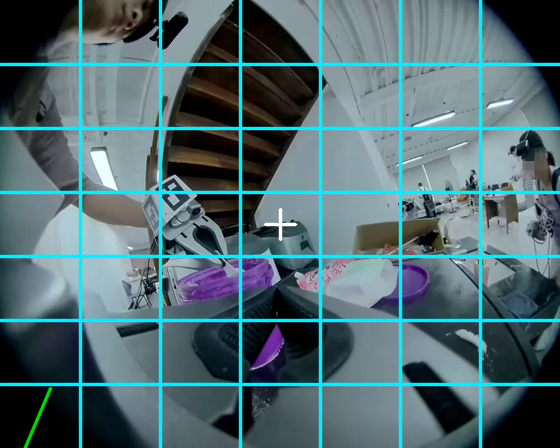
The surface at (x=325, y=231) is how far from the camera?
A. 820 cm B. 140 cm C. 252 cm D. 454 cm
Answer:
B.
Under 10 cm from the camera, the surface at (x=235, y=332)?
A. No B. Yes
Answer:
B.
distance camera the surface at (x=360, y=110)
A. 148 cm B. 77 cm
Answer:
A.
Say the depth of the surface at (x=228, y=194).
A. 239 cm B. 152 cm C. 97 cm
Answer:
B.
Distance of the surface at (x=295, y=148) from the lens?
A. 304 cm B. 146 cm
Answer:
B.
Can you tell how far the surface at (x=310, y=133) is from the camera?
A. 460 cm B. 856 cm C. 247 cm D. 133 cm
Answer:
D.
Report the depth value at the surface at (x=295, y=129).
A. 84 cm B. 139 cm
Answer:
B.
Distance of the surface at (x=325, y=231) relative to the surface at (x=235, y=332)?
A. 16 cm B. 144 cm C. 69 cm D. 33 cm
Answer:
B.
